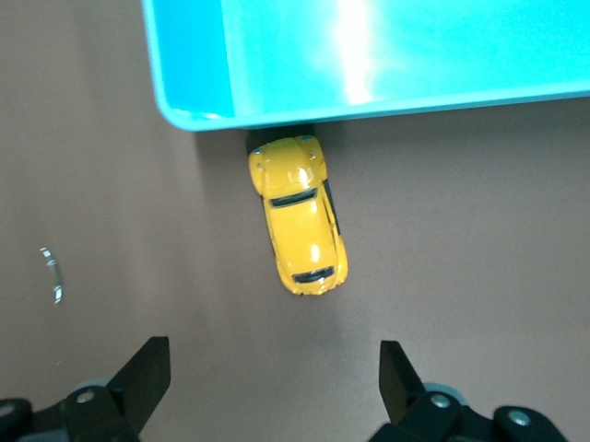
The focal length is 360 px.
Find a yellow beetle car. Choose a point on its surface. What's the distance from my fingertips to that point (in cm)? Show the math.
Where the fingertips would meet: at (275, 359), depth ≈ 16.4 cm
Yellow beetle car: at (288, 166), depth ≈ 22.1 cm
Ahead = object depth - fingertip depth = 22.1 - 16.4 = 5.7 cm
Right of the fingertips ≈ 0.4 cm
Down from the fingertips ≈ -9.9 cm
Straight-line distance = √(ahead² + right² + down²) = √(5.7² + 0.4² + (-9.9)²) = 11.4 cm
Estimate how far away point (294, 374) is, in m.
0.27
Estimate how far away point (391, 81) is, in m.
0.23
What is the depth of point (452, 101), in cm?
13.9
